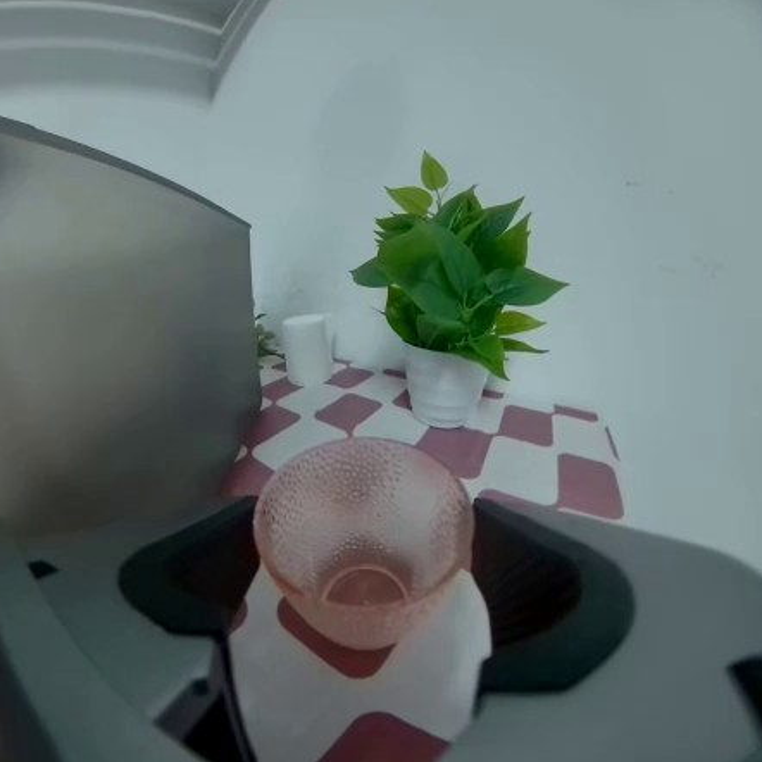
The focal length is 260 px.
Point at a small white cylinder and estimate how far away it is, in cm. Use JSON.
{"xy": [309, 345], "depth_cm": 39.8}
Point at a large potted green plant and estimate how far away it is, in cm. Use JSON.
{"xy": [449, 280], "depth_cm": 22.0}
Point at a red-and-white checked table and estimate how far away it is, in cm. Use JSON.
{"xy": [533, 452], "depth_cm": 23.2}
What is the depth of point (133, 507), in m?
0.10
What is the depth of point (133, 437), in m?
0.10
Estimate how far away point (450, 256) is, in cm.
21.9
